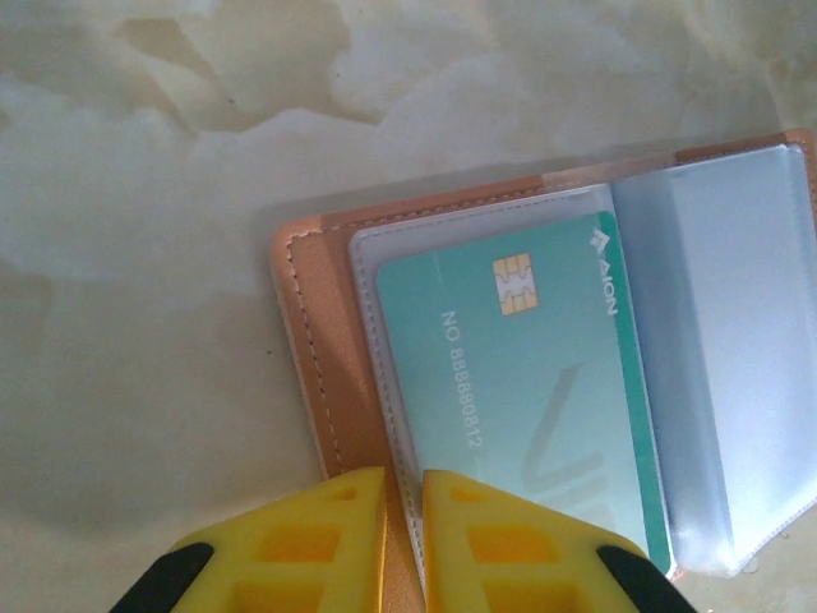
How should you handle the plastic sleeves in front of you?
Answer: Gently, without creasing or tearing them.
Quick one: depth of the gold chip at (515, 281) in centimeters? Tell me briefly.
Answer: About 10.0 cm.
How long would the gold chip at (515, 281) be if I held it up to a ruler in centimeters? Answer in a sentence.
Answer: It comes to about 1.1 cm.
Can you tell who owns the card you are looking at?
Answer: No, I can't tell who owns the card from this photo.
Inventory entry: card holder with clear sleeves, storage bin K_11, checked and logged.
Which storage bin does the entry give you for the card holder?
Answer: The entry lists storage bin K_11 for the card holder.
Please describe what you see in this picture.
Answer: An open brown card holder with clear plastic sleeves and a green card lies on a beige marble-patterned surface, with yellow gripper fingers at the bottom edge.
